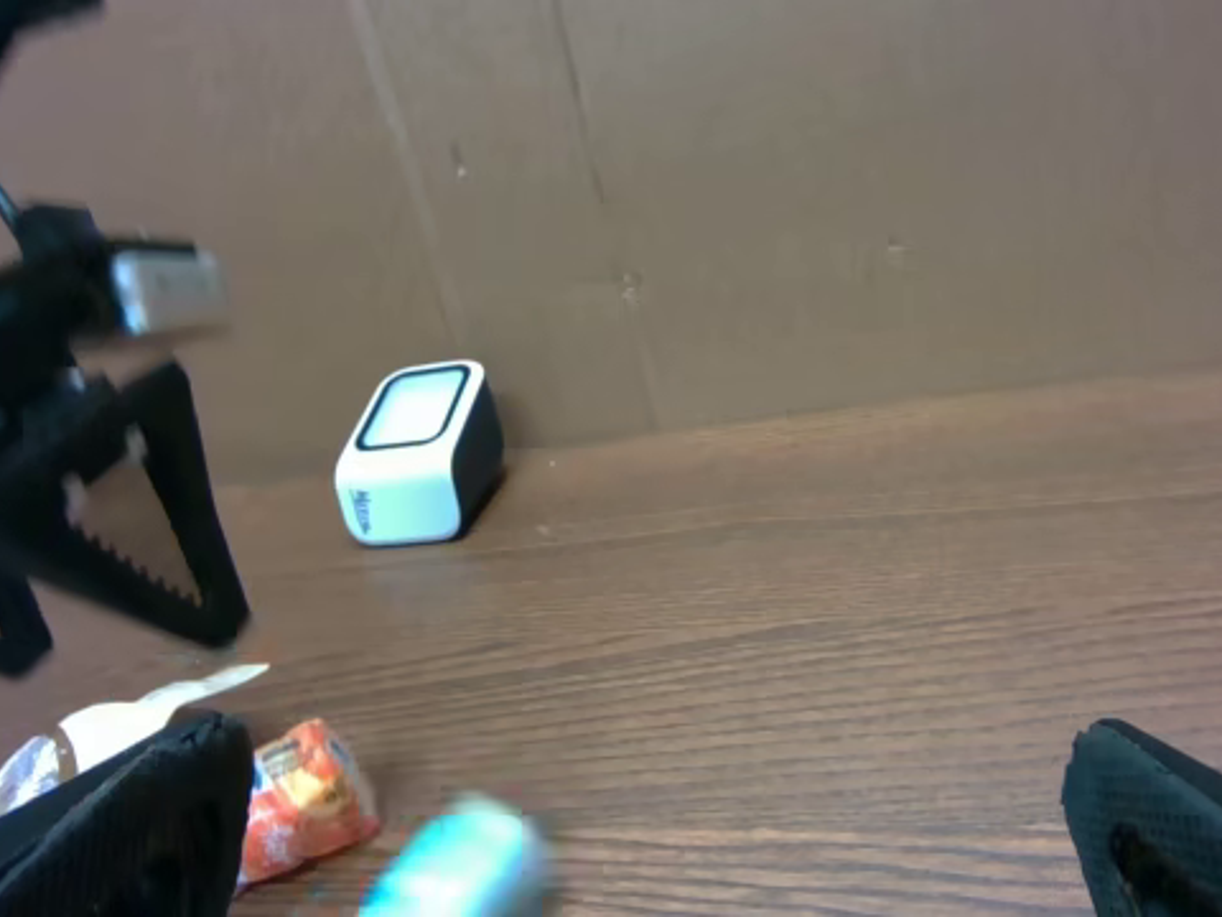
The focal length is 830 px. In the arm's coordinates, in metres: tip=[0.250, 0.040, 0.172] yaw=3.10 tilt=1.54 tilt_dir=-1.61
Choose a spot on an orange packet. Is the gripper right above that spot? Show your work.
Orange packet: pixel (314, 813)
Where the gripper would land: below the image
Error right in the image ≈ -0.173 m
Error up in the image ≈ 0.150 m
Image right, in the arm's axes = (cos(yaw), sin(yaw)) = (cos(3.10), sin(3.10)) = (-0.999, 0.042)
Image up, in the arm's axes = (-sin(yaw), cos(yaw)) = (-0.042, -0.999)
Move = error right × image right + error up × image up = -0.173 × (-0.999, 0.042) + 0.150 × (-0.042, -0.999) = (0.167, -0.157) m
Target = tip + move = (0.250, 0.040) + (0.167, -0.157) = (0.417, -0.117) m
Length of the move = √(0.167² + (-0.157)²) = 0.229 m
Lined up (within 0.02 m)? 0.229 ≥ 0.02, so no
